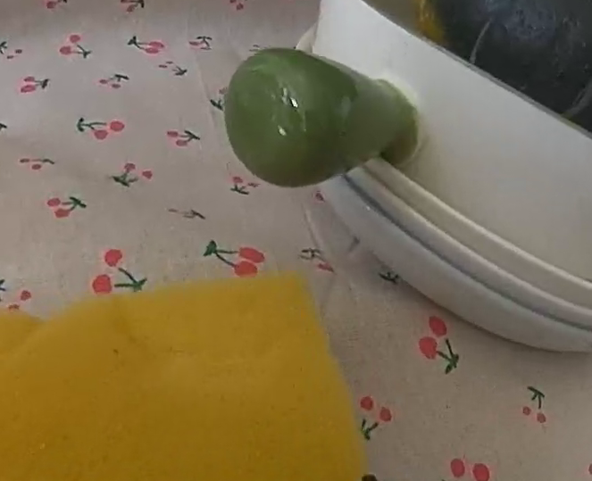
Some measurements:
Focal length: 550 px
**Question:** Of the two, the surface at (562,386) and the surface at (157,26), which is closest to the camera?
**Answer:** the surface at (562,386)

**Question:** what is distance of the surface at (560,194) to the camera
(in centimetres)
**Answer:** roughly 13.0 centimetres

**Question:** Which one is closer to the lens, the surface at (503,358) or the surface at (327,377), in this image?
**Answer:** the surface at (327,377)

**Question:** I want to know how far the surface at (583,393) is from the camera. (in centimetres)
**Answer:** roughly 16.6 centimetres

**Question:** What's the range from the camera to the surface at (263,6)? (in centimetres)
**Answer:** roughly 27.8 centimetres

